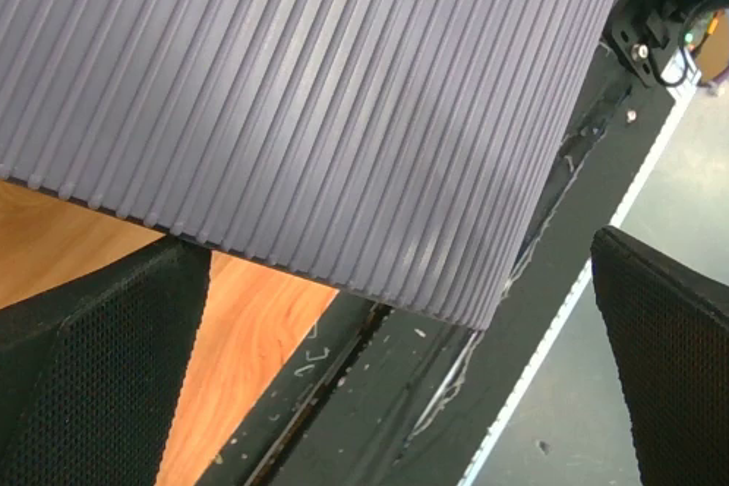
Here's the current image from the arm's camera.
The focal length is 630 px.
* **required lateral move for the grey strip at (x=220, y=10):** left
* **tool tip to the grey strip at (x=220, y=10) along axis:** 13 millimetres
